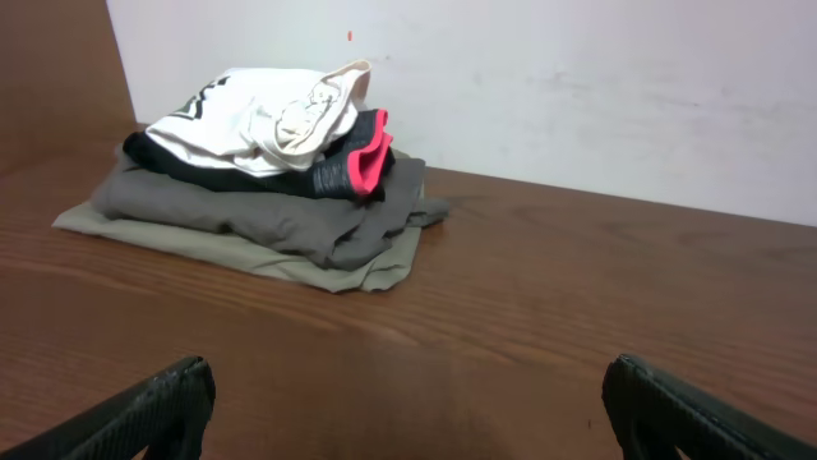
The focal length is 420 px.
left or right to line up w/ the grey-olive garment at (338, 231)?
left
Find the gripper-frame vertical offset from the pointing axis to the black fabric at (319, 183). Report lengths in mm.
down: 54
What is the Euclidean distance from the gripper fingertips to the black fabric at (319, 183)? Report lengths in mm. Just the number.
299
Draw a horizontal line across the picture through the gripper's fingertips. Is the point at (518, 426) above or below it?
below
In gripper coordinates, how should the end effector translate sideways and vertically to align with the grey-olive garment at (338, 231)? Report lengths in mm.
left: 61; down: 82
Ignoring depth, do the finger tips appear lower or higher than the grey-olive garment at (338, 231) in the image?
lower
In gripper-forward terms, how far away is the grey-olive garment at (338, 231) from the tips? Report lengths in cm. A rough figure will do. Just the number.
24
